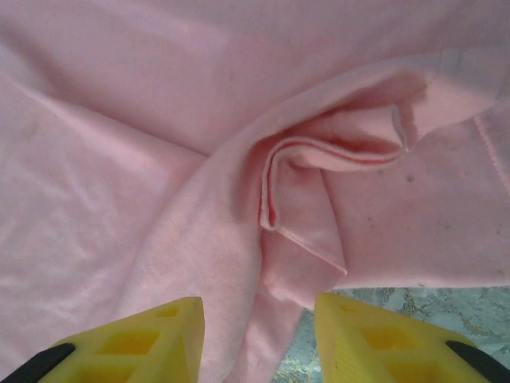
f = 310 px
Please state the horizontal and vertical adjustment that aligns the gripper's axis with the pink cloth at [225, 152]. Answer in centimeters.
1.6 left; 2.2 up
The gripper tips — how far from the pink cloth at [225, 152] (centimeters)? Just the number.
8.8
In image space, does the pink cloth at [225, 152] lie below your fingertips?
no
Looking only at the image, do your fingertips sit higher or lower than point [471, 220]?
lower
